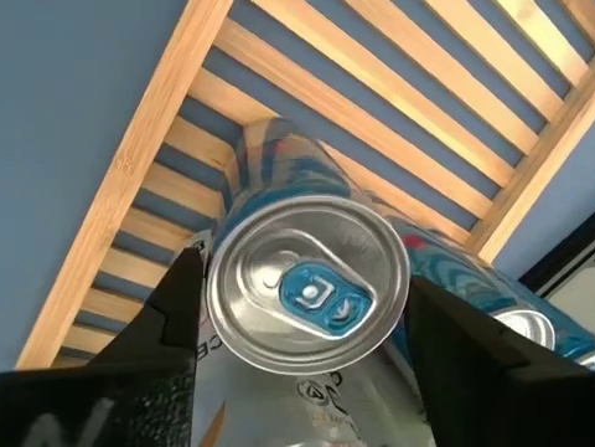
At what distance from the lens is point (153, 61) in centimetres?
18.9

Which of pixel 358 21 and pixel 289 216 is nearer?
pixel 289 216

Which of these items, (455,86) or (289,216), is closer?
(289,216)

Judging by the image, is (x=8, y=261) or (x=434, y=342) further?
(x=8, y=261)

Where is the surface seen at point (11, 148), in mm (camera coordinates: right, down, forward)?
(-132, -35, 185)

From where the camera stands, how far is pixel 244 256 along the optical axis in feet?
0.33

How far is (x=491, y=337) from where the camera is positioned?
0.07 metres

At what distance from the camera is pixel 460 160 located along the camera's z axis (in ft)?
0.87

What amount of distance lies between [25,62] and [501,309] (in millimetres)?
219

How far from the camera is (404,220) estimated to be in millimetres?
239

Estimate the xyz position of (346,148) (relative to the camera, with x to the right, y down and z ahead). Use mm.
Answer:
(29, -44, 236)

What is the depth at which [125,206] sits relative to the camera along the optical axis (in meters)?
0.20

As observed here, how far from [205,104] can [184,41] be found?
0.03m

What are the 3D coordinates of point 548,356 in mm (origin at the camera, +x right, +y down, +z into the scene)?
(42, 22, 66)

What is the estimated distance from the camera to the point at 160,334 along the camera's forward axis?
0.07 metres

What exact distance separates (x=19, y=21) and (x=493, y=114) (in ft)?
0.86

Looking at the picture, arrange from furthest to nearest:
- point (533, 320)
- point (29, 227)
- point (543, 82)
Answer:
point (543, 82) → point (29, 227) → point (533, 320)

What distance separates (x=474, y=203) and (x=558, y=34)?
11.7 cm

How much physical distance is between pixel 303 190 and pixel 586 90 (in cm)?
26.8

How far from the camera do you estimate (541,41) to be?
0.25m

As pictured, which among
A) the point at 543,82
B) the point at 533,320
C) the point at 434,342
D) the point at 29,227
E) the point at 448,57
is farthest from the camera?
the point at 543,82

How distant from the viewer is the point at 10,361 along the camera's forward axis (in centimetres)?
22.3

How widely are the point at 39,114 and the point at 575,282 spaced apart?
40.9cm
